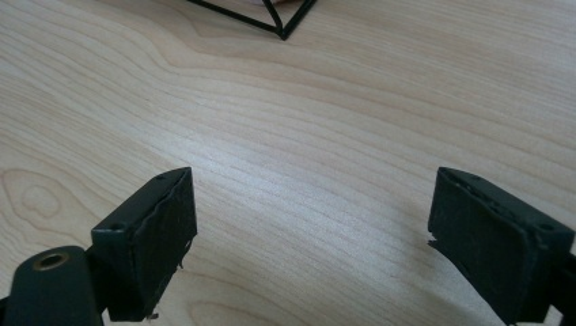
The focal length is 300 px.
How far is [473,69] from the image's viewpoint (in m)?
0.14

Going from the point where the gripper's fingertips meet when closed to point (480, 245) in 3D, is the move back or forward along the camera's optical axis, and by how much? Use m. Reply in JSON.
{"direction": "back", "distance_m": 0.039}

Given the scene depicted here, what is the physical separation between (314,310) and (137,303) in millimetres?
64

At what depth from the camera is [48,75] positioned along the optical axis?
17.6 centimetres

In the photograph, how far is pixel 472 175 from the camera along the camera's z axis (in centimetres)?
8.4

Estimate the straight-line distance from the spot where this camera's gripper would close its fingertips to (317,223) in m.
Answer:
0.02

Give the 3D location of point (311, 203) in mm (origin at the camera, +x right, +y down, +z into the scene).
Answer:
(10, 16, 123)

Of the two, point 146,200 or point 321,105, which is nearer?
point 146,200

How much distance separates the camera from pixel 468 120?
0.13 meters

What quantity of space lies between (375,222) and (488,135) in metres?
0.06

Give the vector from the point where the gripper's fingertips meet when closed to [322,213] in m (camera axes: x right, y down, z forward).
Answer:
(0.006, 0.012, 0.008)

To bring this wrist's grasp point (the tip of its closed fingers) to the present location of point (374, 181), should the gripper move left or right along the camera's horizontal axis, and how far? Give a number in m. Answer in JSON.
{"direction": "right", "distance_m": 0.027}

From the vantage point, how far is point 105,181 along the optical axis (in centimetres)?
14.2

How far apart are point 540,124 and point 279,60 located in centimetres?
12.1

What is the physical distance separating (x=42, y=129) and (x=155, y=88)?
66 millimetres

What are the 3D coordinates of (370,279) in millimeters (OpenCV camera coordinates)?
(31, 42, 108)

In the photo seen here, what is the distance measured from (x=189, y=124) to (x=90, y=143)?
5.4 cm

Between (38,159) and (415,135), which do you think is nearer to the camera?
(415,135)

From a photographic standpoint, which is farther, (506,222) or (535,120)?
(535,120)

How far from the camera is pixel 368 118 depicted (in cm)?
13.5

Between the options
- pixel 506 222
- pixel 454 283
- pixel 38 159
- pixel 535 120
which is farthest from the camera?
pixel 38 159

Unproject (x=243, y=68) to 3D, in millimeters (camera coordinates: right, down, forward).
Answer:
(-23, -51, 157)

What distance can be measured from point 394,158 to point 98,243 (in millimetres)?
108

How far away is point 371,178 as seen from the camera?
123mm

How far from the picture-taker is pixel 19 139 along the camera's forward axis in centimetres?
16.0

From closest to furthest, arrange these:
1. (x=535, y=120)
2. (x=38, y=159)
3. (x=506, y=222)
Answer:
(x=506, y=222)
(x=535, y=120)
(x=38, y=159)

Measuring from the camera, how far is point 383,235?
0.371 feet
